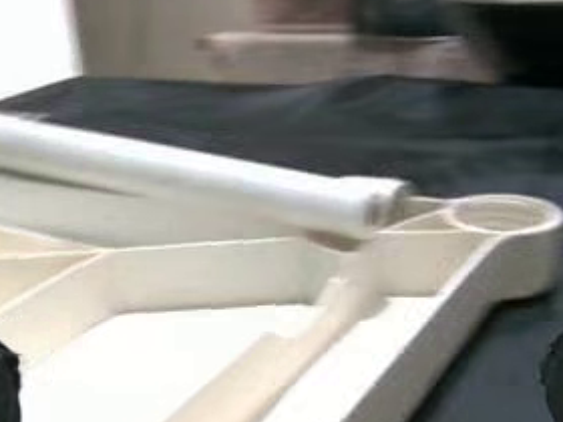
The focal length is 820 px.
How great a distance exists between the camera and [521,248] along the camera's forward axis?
32.7 centimetres

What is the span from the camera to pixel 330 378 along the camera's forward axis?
27.4cm

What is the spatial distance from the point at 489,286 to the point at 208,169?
0.13 metres

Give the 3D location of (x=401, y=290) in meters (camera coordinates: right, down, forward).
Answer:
(0.047, 0.032, 0.329)

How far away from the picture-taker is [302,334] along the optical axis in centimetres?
27.9

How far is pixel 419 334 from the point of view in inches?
10.04

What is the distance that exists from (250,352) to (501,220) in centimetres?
16.5

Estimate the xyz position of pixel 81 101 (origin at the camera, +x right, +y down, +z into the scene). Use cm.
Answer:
(-18.7, -10.2, 75.6)

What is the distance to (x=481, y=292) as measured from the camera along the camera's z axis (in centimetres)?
30.5

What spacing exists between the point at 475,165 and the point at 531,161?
1.35 inches

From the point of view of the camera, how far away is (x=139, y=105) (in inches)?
28.76

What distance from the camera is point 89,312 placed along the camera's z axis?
1.053 ft

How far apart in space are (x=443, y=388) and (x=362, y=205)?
0.09 meters

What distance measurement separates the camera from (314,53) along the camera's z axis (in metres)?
1.07

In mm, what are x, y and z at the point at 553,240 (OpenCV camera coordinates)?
(109, 12, 338)

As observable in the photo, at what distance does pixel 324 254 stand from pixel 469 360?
76mm

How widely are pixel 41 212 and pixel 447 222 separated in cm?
19.9

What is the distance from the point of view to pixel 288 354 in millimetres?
270
